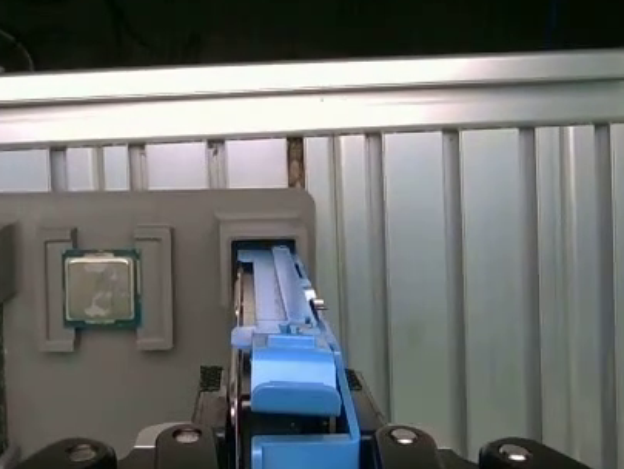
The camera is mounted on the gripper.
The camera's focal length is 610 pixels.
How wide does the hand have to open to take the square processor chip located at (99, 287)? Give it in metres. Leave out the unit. 0.036
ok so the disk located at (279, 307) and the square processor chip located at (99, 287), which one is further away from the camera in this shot square processor chip
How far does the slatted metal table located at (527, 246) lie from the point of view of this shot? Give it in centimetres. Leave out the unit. 31.2
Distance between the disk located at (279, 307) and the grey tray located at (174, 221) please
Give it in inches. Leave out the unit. 5.2
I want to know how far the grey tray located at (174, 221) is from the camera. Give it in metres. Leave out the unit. 0.298
